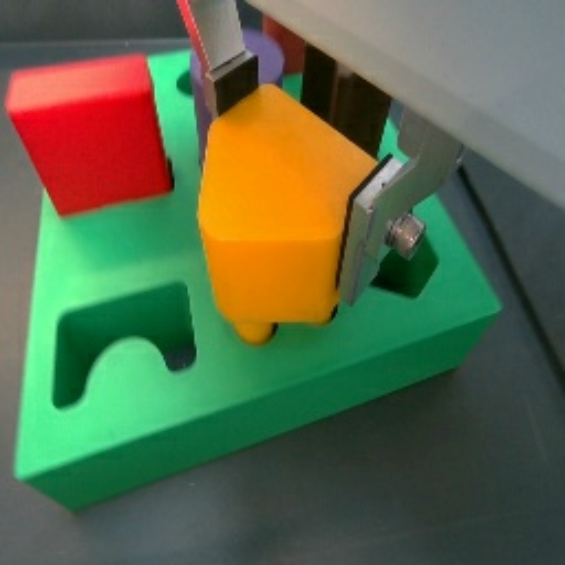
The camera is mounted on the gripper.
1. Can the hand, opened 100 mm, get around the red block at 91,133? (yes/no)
Yes
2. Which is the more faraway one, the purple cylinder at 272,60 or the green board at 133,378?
That would be the purple cylinder.
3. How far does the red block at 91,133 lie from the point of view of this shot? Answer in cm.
Estimated at 16.5 cm.
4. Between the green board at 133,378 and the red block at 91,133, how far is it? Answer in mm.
Around 91 mm.
